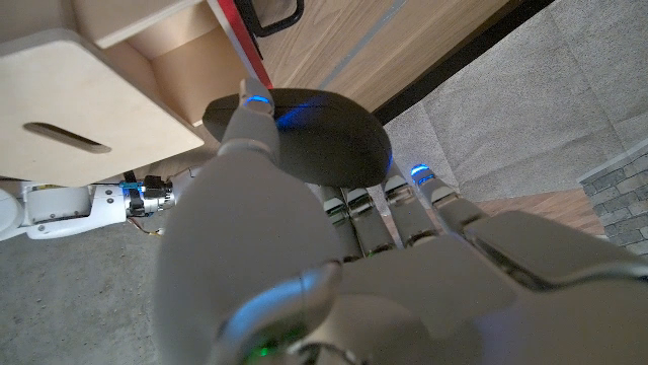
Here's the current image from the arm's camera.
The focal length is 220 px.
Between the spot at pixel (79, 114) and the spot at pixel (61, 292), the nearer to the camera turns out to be the spot at pixel (79, 114).
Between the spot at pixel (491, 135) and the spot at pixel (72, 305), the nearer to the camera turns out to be the spot at pixel (491, 135).
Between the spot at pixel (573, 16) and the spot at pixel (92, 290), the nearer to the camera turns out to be the spot at pixel (573, 16).
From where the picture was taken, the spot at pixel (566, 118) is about 35.9 cm away.
